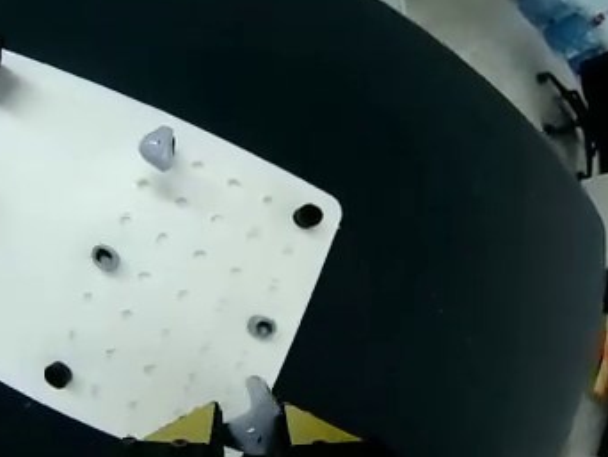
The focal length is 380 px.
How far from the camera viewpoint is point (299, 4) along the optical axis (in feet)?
0.77

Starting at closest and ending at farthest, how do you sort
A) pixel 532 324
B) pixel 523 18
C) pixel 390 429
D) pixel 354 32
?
pixel 390 429
pixel 354 32
pixel 532 324
pixel 523 18

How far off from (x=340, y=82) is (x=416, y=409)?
8.53 inches

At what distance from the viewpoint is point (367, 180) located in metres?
0.23

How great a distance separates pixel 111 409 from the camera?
145 mm

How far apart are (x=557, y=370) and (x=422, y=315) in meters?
0.21

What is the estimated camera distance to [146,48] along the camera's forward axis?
0.611 feet

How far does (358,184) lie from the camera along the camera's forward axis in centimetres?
22.2

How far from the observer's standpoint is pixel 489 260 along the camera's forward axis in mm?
261

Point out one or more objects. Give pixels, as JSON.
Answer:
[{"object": "tiny pale earbud", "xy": [251, 409]}]

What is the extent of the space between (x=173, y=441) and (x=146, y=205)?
118 mm

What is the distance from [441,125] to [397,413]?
0.20m

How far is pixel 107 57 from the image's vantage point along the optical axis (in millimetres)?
177

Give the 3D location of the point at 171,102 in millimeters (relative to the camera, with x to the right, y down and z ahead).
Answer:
(-69, -70, 187)

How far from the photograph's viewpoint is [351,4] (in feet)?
0.83

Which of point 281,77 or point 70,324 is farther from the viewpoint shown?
point 281,77

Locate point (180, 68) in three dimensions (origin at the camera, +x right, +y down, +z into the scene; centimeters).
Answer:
(-6.7, -9.3, 19.2)

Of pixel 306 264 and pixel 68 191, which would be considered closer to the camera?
pixel 68 191
